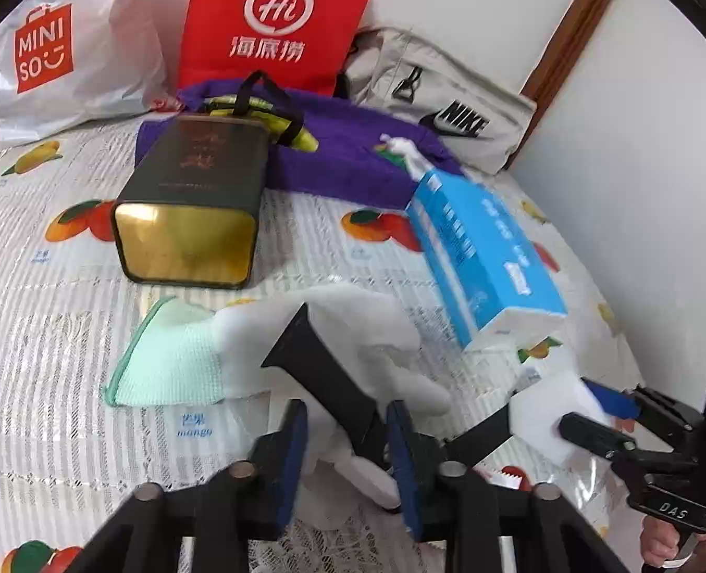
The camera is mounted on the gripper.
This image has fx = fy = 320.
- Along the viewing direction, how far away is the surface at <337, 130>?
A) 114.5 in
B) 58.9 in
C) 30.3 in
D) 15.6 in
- D
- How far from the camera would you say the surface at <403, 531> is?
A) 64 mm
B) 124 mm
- B
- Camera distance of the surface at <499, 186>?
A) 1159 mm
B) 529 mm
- B
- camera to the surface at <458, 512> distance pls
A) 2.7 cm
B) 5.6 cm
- B
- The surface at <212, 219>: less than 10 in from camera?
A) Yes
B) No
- A
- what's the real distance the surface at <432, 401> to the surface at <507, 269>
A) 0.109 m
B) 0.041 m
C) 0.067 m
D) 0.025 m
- A
